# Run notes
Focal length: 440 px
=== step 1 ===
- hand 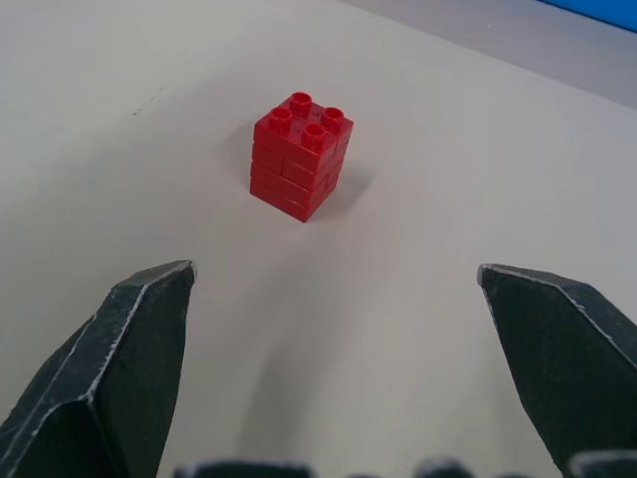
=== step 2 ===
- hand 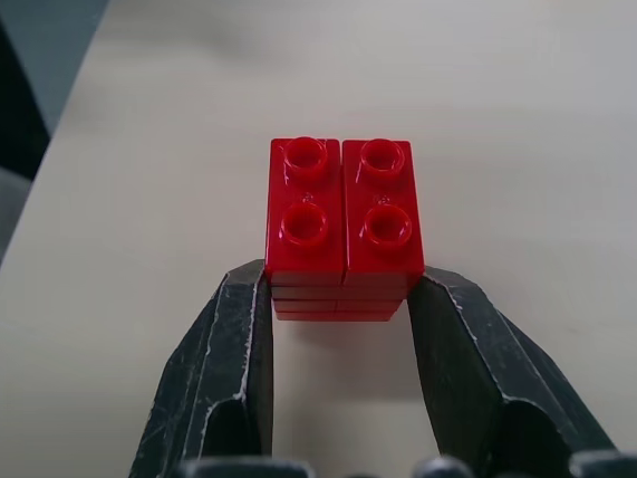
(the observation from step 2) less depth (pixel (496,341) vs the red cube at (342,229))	pixel (496,341)
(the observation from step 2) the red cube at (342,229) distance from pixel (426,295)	2.1 centimeters
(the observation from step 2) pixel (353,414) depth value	9.6 centimeters
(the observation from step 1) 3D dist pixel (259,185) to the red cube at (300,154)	2.9 centimeters
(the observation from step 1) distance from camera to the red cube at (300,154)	17.0 centimeters
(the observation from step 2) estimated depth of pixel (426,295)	8.7 centimeters
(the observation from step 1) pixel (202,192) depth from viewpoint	19.1 centimeters
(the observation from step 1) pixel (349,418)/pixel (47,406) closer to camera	pixel (47,406)
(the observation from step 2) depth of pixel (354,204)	8.9 centimeters
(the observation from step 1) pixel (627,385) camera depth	6.2 centimeters
